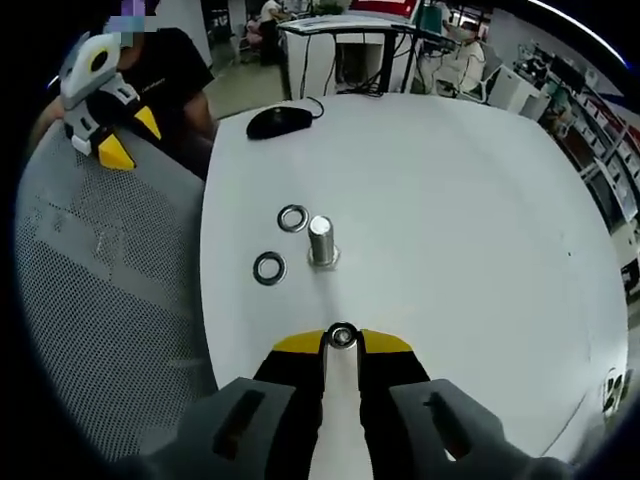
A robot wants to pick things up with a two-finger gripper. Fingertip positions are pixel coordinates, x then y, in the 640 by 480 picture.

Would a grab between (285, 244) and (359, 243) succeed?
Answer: Yes

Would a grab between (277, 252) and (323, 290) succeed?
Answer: No

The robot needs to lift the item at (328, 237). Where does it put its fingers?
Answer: [[291, 237], [354, 251]]

